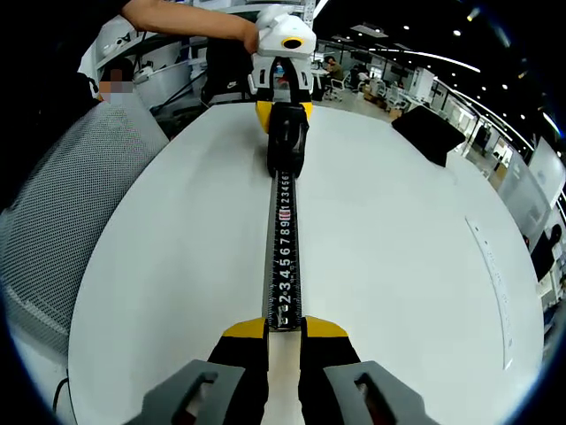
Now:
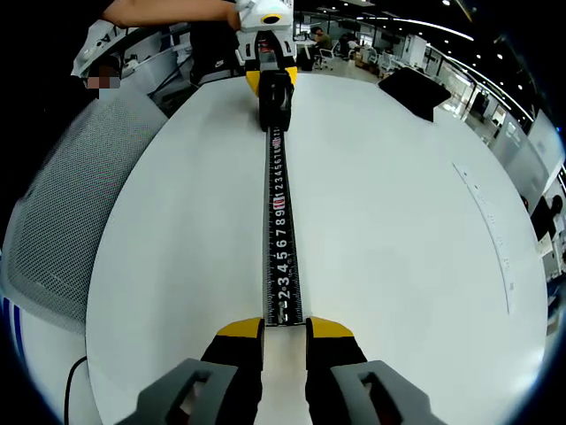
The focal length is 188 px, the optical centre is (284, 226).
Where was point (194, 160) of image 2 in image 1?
[190, 198]
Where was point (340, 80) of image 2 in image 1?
[353, 116]
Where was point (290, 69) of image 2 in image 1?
[306, 104]
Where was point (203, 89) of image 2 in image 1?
[212, 111]
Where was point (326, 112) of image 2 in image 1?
[340, 155]
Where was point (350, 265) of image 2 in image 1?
hidden
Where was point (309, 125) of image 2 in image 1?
[321, 169]
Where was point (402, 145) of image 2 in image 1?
[417, 197]
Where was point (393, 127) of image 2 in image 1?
[407, 175]
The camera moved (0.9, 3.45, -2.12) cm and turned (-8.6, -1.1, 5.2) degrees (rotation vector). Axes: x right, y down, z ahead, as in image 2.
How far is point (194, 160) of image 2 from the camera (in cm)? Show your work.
In image 1: (190, 198)
Lens distortion: too large to triangulate
Depth by eye ≈ 21.5 cm
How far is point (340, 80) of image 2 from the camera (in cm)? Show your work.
In image 1: (353, 116)
Lens distortion: too large to triangulate
Depth by eye ≈ 42.2 cm
